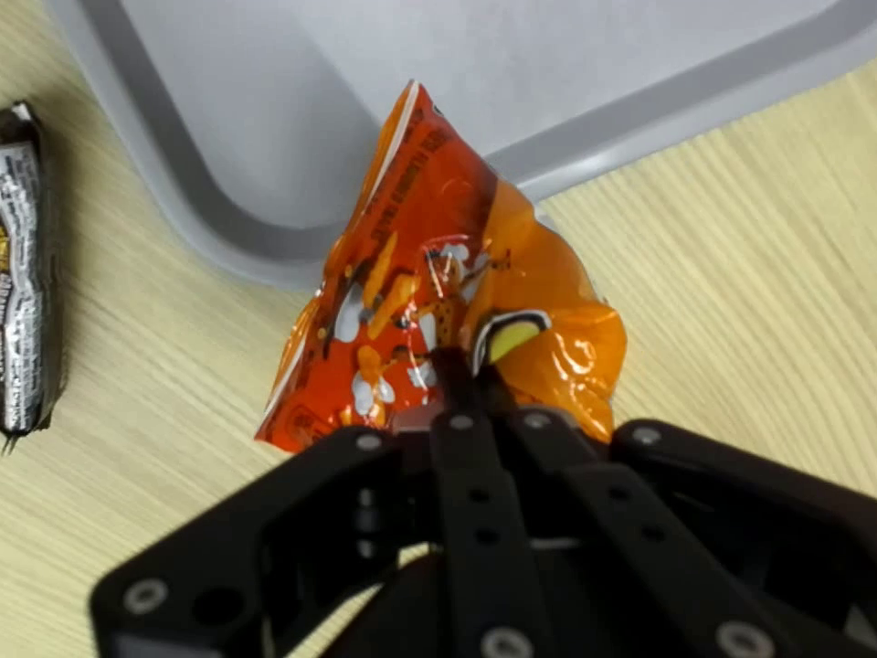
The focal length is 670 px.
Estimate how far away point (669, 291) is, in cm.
29.8
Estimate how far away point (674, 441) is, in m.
0.116
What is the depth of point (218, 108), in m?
0.245
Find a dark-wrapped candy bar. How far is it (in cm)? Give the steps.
Pixel: (15, 275)
Endpoints: (5, 108), (27, 435)
Apparent size = √((27 - 5)² + (435 - 108)²) = 328 px
True size ≈ 12.5 cm
Distance from the camera = focal length × true size / apparent size = 670 × 12.5 / 328 = 25.5 cm
